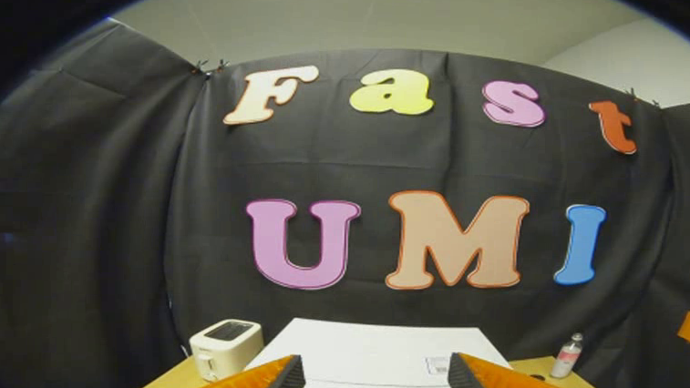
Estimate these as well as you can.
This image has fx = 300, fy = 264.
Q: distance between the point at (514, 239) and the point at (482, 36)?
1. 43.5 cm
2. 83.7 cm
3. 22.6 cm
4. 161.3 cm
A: 2
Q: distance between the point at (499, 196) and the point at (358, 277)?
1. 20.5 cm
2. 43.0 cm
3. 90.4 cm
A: 2
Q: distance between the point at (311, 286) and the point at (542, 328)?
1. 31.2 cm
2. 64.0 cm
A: 2
